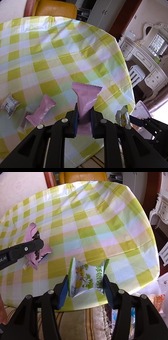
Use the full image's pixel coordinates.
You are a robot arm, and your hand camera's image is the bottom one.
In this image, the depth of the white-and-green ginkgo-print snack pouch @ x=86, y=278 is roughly 10.5 cm.
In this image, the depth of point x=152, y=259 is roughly 17.7 cm.
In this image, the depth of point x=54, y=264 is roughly 21.8 cm.
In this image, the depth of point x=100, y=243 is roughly 23.9 cm.
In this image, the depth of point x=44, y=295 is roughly 6.7 cm.
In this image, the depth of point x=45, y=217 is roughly 37.5 cm.
